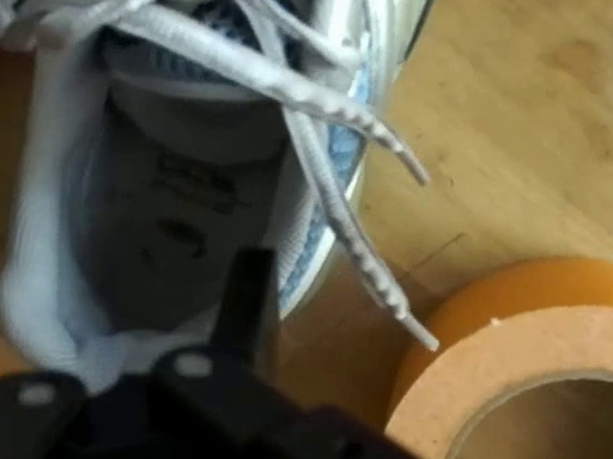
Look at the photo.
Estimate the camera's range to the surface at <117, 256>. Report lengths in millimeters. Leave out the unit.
266
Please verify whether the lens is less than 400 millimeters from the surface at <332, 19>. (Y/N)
Y.
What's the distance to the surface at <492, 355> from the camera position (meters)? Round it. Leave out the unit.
0.24
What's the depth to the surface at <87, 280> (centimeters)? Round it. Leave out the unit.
24
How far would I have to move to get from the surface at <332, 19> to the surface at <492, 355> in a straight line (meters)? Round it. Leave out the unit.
0.11
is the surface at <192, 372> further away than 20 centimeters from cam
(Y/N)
N.
